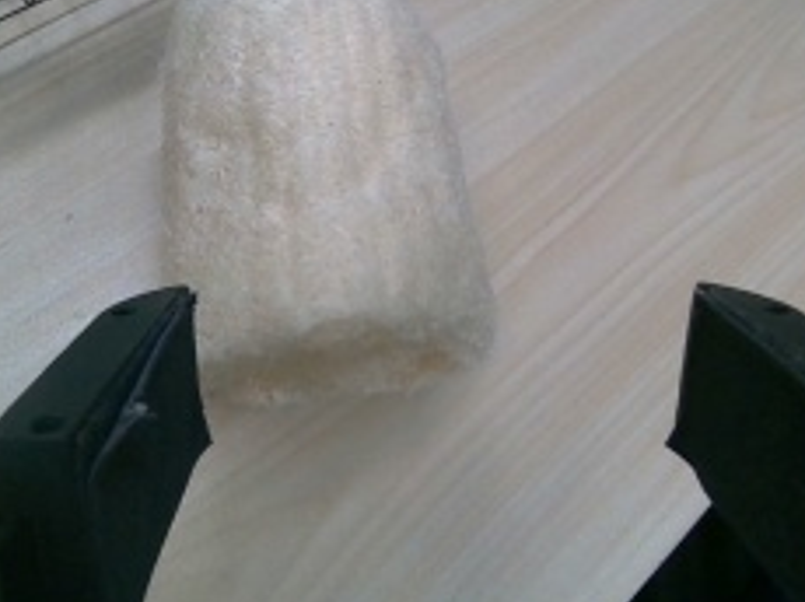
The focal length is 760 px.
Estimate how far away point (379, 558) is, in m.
0.180
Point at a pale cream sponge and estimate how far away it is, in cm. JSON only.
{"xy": [323, 243], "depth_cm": 12.8}
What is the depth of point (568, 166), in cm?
22.3
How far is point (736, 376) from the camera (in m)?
0.087
